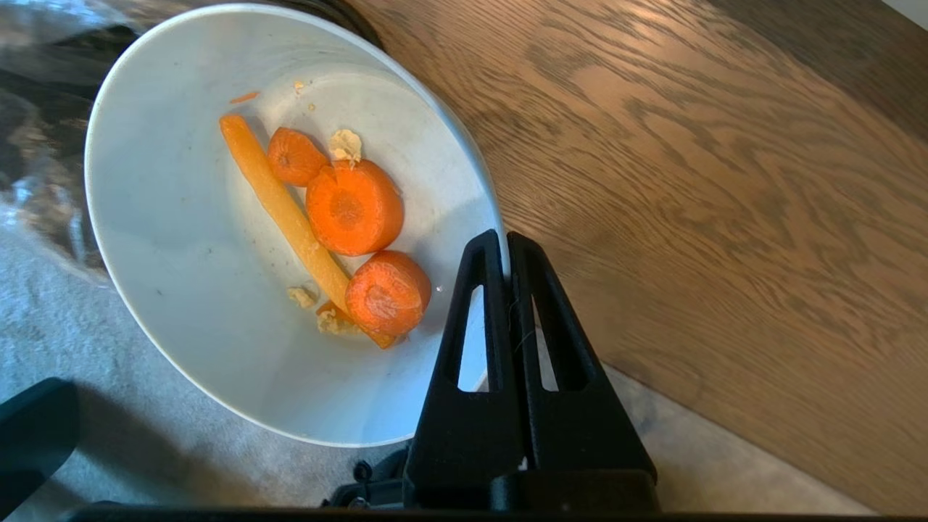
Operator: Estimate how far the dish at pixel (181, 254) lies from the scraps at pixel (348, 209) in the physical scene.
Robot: approx. 5.9 centimeters
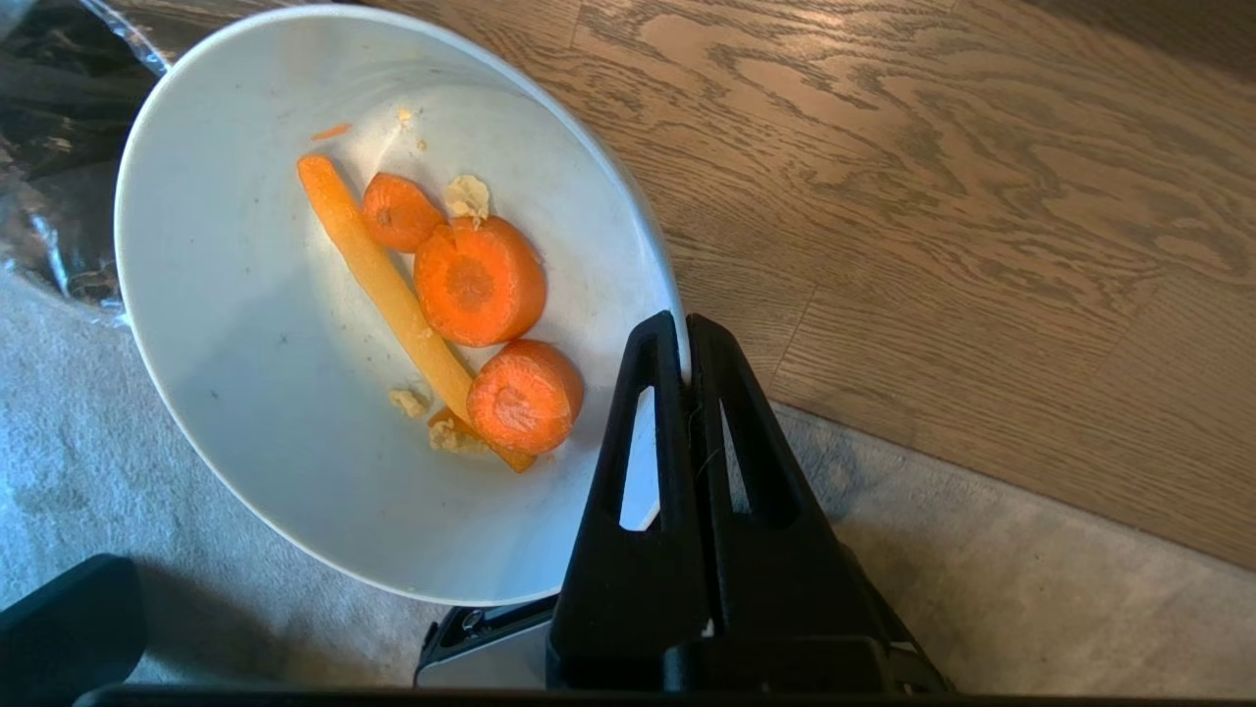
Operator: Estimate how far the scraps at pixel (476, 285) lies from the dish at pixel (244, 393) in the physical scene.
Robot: approx. 6.1 centimeters
